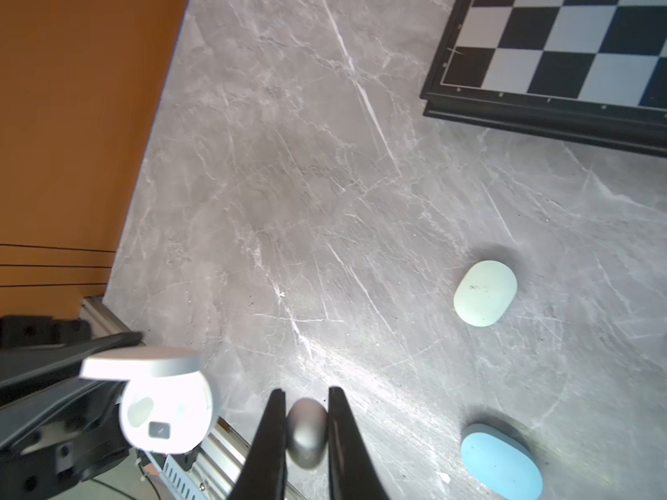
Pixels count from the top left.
What depth would a depth sensor at the camera report for the spot at (13, 232)? No need to be exact.
=> about 0.43m
Is the spot at (241, 192) in excess of 0.2m from the lens? Write 1 for yes and 0 for no.
=> 1
quick check: the spot at (21, 361) or the spot at (387, 236) closer to cam?
=> the spot at (21, 361)
What depth would a depth sensor at the camera report for the spot at (600, 424)? No need to be exact.
=> about 0.25m
